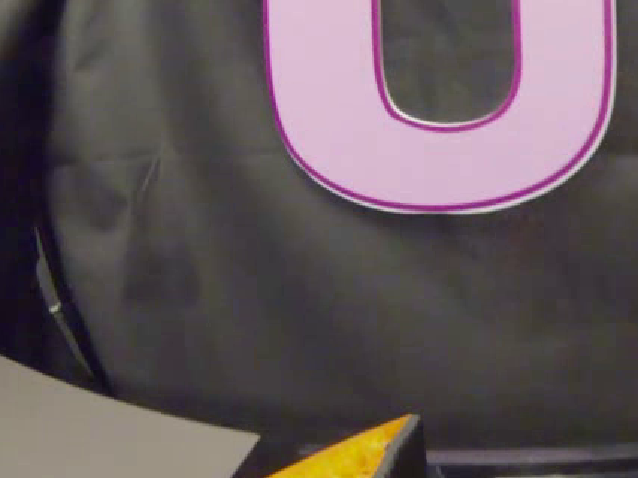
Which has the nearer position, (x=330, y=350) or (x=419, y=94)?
(x=419, y=94)

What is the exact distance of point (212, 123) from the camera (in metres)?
0.44

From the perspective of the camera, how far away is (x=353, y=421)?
50.6 cm

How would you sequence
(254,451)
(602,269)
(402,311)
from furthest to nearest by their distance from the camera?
(402,311) → (602,269) → (254,451)

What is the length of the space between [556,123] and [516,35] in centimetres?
7.7

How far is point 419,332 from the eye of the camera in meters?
0.42

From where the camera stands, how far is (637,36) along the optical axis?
0.25 m

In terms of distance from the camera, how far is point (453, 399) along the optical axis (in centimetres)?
43.1

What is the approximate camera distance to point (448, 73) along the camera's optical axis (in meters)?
0.32

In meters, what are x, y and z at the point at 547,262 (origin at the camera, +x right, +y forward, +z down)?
(0.171, 0.339, 0.021)

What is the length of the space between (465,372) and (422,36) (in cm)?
32.4

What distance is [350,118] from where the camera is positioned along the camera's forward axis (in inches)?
14.52

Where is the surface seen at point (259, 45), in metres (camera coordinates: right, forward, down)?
(-0.067, 0.392, -0.180)

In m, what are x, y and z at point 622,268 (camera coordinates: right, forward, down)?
(0.223, 0.312, 0.026)

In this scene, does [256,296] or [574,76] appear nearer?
[574,76]

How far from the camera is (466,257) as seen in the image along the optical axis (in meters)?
0.37

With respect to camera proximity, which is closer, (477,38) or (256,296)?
(477,38)

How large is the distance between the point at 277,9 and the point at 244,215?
0.20 metres

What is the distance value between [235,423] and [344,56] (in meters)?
0.50

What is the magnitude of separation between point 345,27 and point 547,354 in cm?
34.6

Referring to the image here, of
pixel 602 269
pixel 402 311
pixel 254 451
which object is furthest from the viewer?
pixel 402 311

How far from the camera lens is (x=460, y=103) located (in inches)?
12.86

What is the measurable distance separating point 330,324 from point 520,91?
0.29 metres
